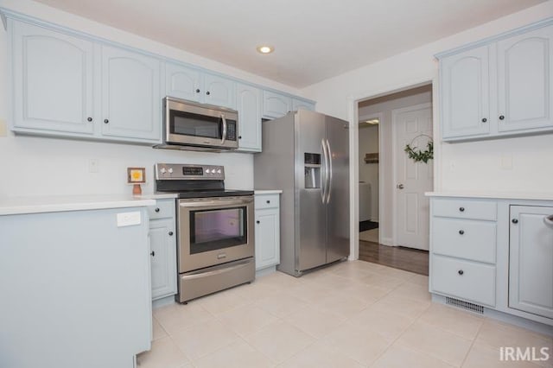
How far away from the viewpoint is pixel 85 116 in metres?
2.05

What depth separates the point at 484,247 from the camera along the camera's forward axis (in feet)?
6.58

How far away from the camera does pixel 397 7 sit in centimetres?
219

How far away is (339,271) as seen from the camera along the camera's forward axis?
3090 mm

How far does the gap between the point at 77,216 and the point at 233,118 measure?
1828 millimetres

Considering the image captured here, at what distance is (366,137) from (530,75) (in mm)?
4556

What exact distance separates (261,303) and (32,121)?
2.14 meters

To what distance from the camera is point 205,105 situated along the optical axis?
264 cm

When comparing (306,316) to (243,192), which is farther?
(243,192)

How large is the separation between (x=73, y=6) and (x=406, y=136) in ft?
13.7

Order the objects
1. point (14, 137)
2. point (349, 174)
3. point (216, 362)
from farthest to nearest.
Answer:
1. point (349, 174)
2. point (14, 137)
3. point (216, 362)

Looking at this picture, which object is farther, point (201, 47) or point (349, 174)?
point (349, 174)

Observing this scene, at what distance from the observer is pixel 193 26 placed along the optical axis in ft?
8.00

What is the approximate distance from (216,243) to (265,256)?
2.12 feet

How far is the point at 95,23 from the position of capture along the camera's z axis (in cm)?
238

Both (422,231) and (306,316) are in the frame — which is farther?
(422,231)

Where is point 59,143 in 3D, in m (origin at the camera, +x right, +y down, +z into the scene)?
(-1.72, -0.32, 2.16)

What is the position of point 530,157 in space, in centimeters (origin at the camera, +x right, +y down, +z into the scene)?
(207, -21, 222)

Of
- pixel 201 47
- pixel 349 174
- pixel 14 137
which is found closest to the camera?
pixel 14 137

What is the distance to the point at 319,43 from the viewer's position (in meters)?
2.77

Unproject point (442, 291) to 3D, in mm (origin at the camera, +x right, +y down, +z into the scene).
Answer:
(1337, 865, 2193)

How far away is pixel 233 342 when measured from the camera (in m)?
1.73

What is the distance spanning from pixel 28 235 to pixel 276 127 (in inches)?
91.4
